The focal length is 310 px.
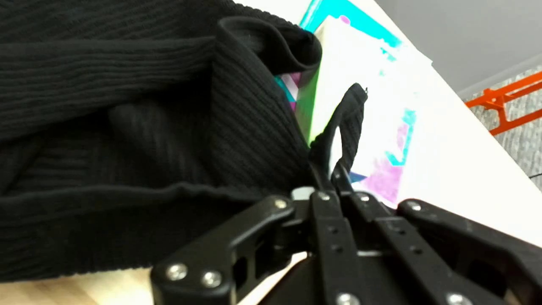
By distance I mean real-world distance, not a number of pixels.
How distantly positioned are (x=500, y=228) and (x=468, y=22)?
97.7cm

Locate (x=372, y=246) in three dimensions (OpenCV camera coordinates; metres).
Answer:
(0.034, 0.032, 0.104)

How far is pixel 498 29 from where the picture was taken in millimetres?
1035

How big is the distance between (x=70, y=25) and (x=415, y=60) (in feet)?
1.08

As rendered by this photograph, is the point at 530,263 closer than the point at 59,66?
Yes

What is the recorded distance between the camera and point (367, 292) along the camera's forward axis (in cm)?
7.1

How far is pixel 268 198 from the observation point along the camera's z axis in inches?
4.81

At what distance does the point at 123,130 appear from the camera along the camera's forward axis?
187mm

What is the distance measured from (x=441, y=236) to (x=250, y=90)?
112mm

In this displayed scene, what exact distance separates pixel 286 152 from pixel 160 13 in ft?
0.42

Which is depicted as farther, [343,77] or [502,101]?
[502,101]

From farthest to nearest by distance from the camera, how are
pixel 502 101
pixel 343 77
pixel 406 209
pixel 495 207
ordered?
pixel 502 101
pixel 495 207
pixel 343 77
pixel 406 209

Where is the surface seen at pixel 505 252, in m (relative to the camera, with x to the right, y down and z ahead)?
(0.072, 0.031, 0.096)

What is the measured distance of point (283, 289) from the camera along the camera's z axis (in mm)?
83

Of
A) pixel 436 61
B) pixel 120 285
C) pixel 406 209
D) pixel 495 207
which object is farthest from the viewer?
pixel 436 61

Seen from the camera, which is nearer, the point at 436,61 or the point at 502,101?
the point at 436,61

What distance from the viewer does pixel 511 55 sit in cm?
106.9

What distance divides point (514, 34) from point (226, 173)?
124.9cm

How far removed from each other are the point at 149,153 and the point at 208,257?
11.2 cm

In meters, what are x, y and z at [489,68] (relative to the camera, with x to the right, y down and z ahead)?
(0.803, -0.310, 1.143)

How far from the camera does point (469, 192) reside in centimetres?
35.6

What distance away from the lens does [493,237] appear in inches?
4.04

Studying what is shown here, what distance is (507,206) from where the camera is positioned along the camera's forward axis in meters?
0.37
